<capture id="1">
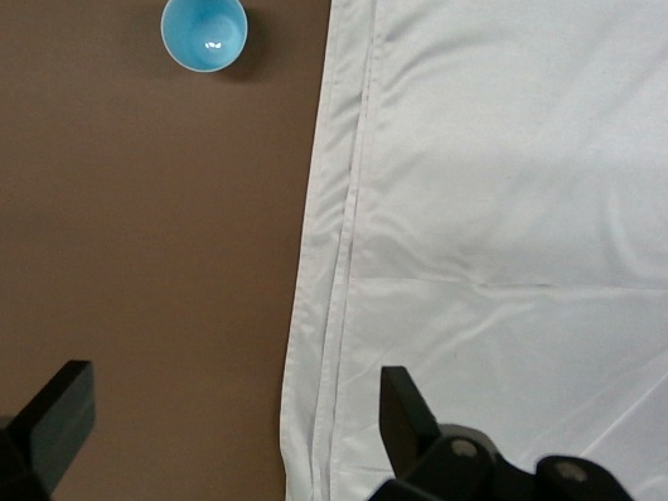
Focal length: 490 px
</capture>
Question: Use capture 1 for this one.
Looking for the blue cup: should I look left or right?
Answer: Left

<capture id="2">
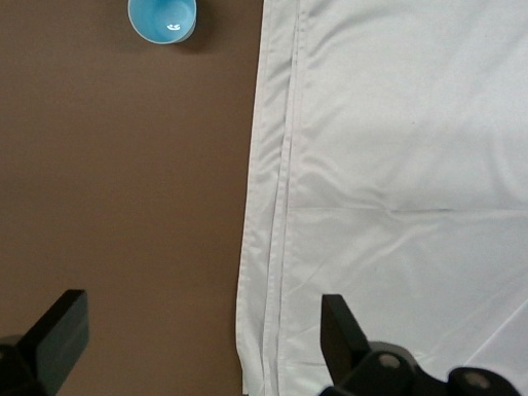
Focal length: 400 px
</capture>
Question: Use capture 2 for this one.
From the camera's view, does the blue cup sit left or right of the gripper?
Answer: Left

